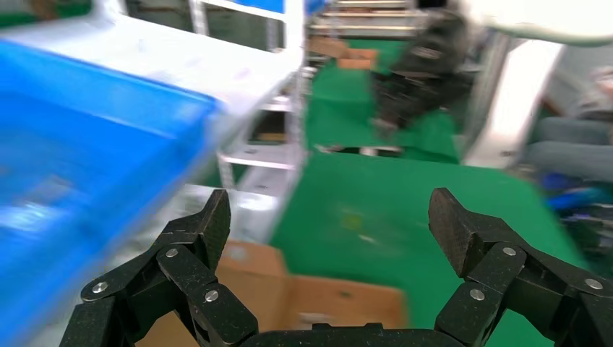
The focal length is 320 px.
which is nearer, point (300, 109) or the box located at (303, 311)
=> the box located at (303, 311)
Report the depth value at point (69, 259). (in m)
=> roughly 0.22 meters
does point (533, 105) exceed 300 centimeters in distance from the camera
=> no
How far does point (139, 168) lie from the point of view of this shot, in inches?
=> roughly 10 inches
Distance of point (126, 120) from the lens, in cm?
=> roughly 42 centimeters
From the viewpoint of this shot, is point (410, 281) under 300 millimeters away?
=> no
